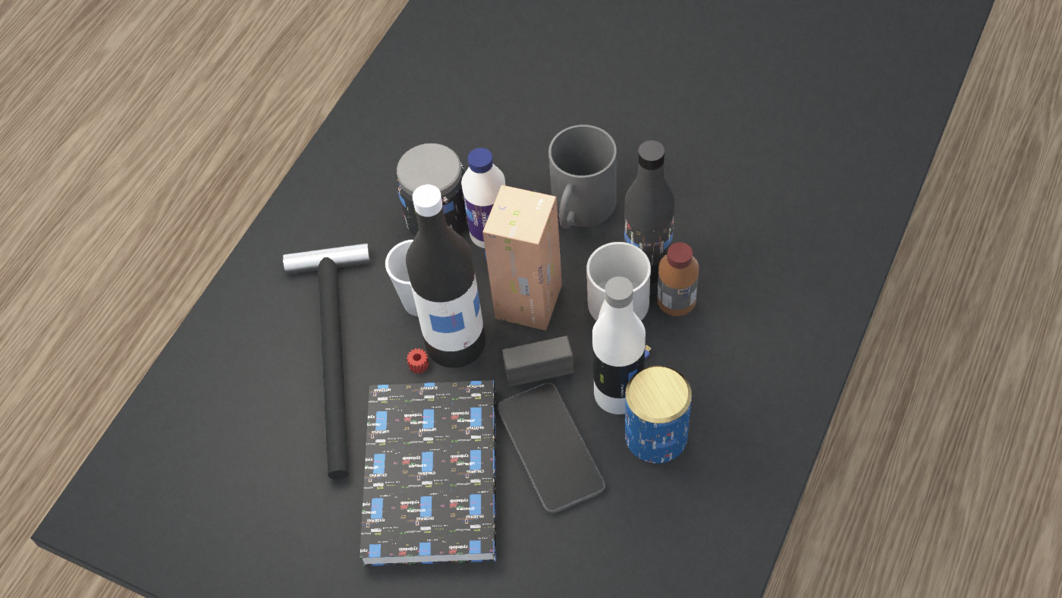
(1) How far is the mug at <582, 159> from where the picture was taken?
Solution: 6ft.
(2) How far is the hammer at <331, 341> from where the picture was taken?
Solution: 5ft.
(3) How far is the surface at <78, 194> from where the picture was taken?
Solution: 9ft.
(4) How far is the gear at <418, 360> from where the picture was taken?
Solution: 5ft.
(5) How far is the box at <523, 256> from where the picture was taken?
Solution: 5ft.
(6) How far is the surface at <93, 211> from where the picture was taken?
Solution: 8ft.
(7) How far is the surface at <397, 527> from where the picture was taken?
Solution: 5ft.
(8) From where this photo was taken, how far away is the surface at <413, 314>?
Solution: 6ft.
